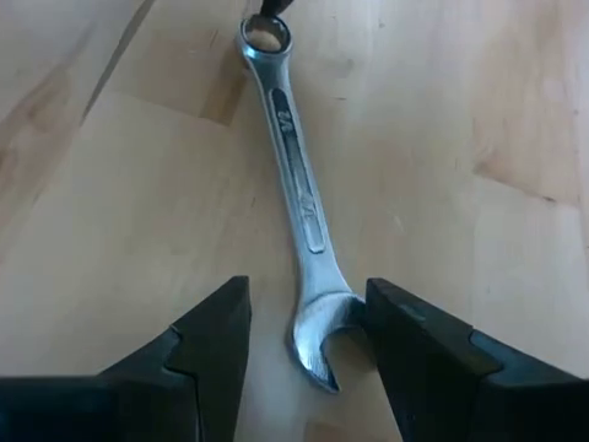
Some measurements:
(1) Report the depth value at the silver wrench at 298,184. [centimeters] Round it. Reply in plain English.
Solution: 11 centimetres, roughly.
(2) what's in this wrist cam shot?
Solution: A silver combination wrench lies on a light wooden surface, with its open end between two black gripper fingers.
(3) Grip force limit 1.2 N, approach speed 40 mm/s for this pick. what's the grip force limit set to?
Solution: 1.2 N
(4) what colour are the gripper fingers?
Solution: Black
(5) depth from camera for point 331,367
[centimeters] Round it. Reply in plain English.
Solution: That's 9 centimetres.
(6) Is point 405,280 at less than 14 centimetres from the camera? (Y/N)
Solution: Y
(7) Distance from the silver wrench at 298,184 to point 6,213? [centimeters] Round it. Reply in plain English.
Solution: roughly 7 centimetres
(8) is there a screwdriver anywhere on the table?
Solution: No, no screwdriver in view
